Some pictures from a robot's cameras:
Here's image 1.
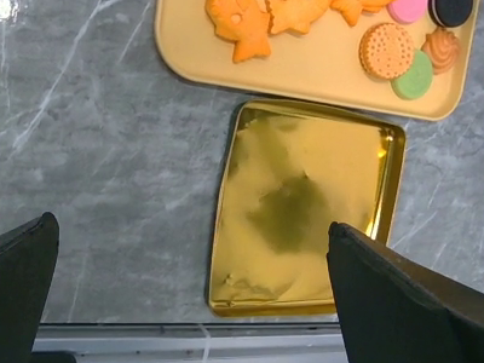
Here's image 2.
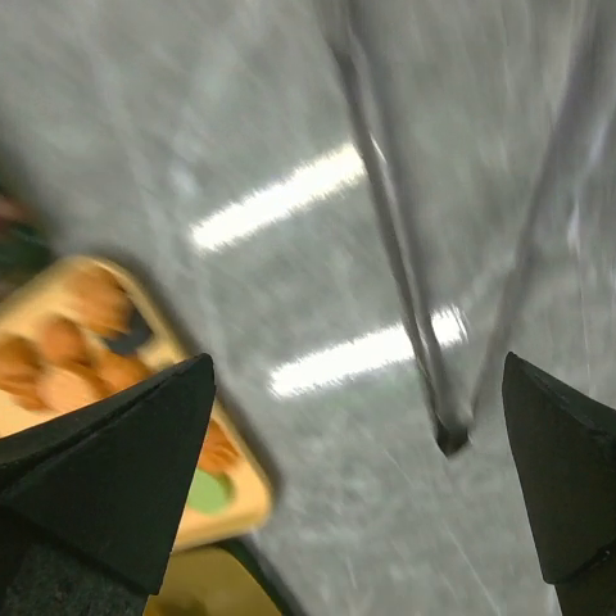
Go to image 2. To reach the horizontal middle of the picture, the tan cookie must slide right.
